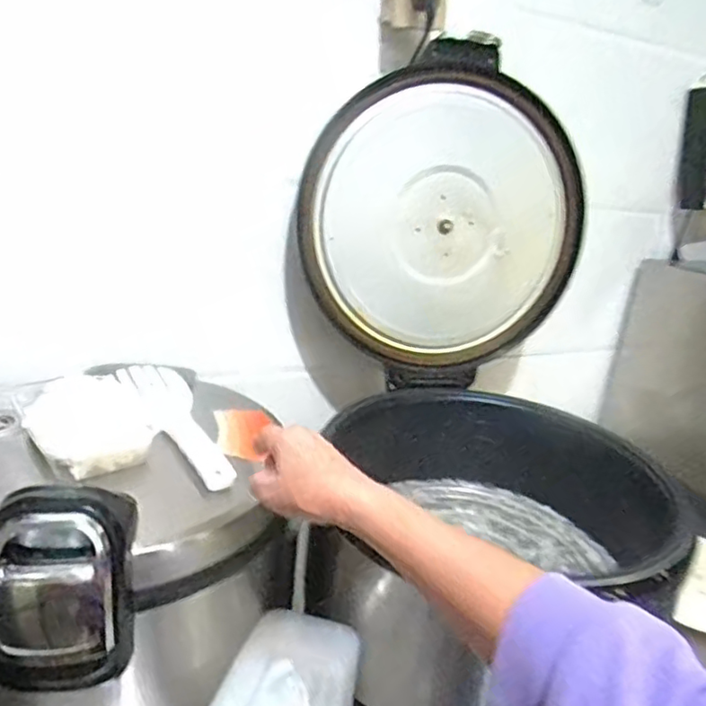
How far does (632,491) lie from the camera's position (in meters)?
0.849

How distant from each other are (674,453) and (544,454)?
0.583 m

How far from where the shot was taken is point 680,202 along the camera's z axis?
1.241 m

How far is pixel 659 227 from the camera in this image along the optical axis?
4.224ft

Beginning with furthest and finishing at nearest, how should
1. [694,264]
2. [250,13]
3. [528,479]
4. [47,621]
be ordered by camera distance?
[694,264] > [528,479] > [250,13] > [47,621]

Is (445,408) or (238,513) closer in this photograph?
(238,513)

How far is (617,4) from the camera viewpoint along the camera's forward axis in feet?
4.083

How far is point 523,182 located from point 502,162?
4.5 cm

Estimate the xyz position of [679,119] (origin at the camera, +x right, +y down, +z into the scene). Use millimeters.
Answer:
(625, -446, 1187)

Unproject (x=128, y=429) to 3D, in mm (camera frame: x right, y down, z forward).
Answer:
(-217, 74, 600)

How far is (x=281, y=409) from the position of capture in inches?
41.02

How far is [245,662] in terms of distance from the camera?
1.956 feet

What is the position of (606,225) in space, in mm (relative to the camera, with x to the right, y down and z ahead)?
(553, -277, 1353)

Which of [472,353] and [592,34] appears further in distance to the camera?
[592,34]

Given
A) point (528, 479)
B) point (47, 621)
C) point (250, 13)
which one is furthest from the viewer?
point (528, 479)

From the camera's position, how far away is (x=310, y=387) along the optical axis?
3.392 ft

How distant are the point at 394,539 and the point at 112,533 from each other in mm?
235

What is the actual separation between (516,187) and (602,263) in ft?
1.594

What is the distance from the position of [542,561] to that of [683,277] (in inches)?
28.16

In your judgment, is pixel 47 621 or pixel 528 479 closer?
pixel 47 621

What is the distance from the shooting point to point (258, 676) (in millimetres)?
587

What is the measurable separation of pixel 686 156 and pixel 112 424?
115.0 cm

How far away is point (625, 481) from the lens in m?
0.850
